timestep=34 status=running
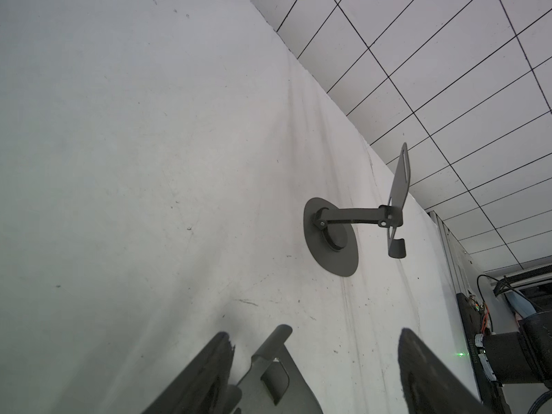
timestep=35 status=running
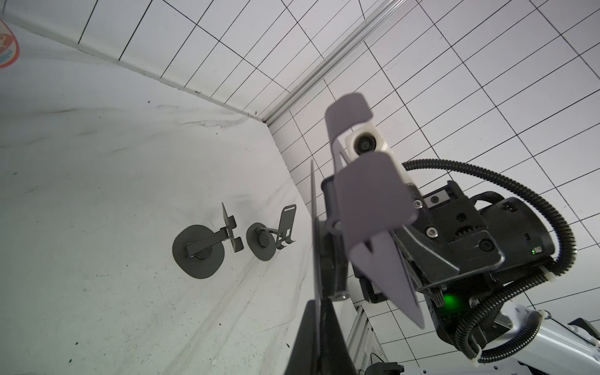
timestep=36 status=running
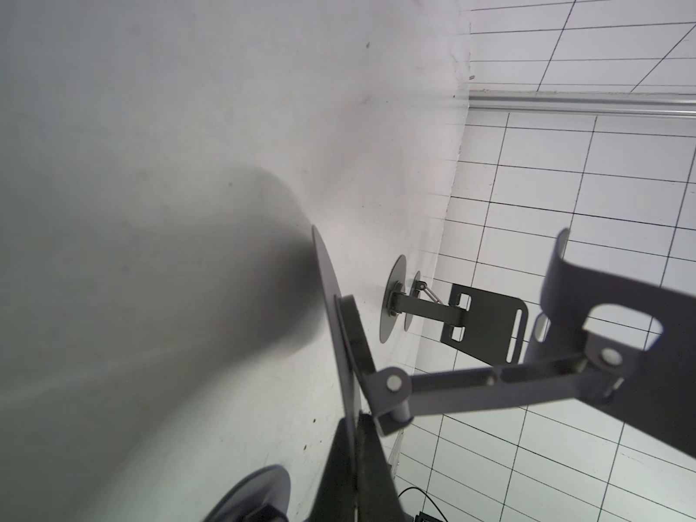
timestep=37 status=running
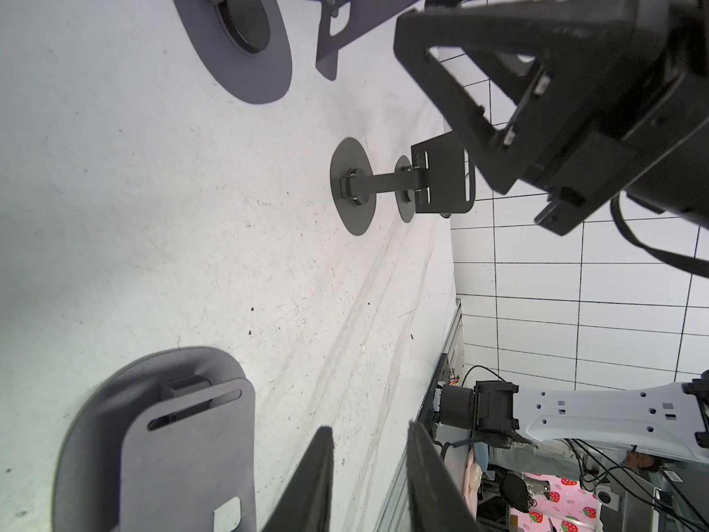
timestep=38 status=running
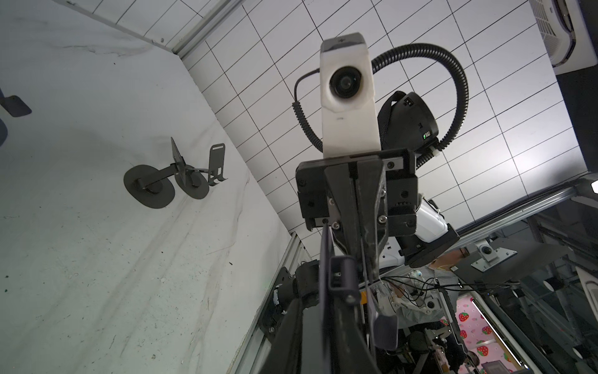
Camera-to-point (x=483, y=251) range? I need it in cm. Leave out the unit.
70.0
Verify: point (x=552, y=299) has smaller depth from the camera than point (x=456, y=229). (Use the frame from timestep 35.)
No.
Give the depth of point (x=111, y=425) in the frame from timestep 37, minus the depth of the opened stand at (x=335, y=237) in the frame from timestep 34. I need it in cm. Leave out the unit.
-11.8
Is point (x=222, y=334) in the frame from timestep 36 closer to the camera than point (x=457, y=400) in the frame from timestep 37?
Yes.
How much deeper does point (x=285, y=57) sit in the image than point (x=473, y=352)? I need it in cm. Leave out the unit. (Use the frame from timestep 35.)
42.7
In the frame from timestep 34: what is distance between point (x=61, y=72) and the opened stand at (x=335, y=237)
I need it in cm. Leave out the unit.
22.6
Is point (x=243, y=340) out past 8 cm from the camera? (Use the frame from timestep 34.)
Yes.
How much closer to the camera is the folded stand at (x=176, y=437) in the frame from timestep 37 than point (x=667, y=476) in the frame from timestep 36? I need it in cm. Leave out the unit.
44.4
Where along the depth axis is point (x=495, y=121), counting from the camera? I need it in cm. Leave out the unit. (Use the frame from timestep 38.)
64.4
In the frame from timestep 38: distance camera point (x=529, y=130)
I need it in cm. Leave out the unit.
63.7
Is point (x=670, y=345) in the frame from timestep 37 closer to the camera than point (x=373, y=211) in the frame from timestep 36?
No.
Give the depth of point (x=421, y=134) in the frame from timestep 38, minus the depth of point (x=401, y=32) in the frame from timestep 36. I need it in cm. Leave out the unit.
4.6
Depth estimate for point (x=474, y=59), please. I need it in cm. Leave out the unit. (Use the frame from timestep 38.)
61.5
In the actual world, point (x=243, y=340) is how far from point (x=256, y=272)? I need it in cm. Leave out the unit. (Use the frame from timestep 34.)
4.1
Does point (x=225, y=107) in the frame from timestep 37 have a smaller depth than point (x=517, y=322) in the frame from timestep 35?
Yes.
